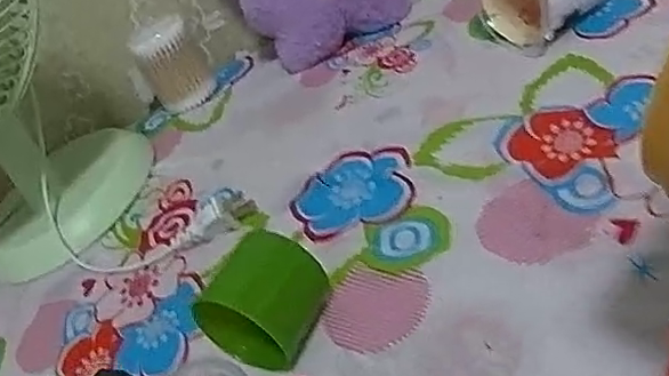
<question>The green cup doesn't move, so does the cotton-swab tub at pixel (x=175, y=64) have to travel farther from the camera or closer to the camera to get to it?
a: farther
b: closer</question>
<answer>b: closer</answer>
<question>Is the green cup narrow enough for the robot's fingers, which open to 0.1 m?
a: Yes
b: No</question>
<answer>a: Yes</answer>
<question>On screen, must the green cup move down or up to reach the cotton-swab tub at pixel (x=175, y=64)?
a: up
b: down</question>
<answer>a: up</answer>
